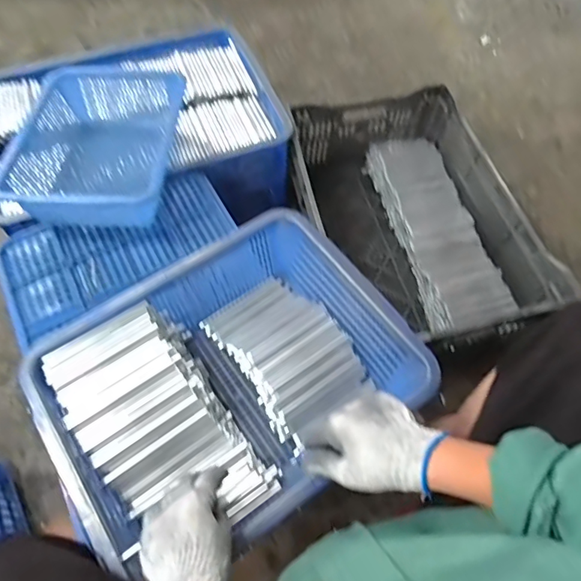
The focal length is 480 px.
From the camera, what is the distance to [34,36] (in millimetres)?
1538

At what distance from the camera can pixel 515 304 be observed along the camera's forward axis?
0.983 metres

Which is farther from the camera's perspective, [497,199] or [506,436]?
[497,199]

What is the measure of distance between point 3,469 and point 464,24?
1892mm

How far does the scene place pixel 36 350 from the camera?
613mm

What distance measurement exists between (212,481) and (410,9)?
1.854 meters

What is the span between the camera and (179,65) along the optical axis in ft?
3.625

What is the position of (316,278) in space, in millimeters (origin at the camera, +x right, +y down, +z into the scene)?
(39, -19, 736)

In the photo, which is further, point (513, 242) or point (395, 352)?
point (513, 242)

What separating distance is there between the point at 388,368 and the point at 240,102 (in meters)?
0.707

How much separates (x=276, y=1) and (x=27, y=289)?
141.7cm

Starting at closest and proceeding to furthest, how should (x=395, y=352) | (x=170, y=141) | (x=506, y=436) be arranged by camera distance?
(x=506, y=436) → (x=395, y=352) → (x=170, y=141)

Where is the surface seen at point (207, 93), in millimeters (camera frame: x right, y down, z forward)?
(-189, -447, 1067)

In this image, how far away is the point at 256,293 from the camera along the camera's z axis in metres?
0.798

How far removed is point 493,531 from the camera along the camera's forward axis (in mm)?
393

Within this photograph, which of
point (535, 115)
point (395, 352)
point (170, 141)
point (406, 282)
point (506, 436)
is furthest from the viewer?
point (535, 115)

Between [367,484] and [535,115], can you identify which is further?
[535,115]

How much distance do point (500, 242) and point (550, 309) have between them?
24.2 centimetres

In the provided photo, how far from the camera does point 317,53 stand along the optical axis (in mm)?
1547

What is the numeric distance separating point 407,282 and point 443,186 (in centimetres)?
24.9

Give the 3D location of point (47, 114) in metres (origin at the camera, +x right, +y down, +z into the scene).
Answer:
(-0.495, -0.358, 0.955)

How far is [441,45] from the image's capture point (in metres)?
1.600

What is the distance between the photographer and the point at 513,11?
68.64 inches
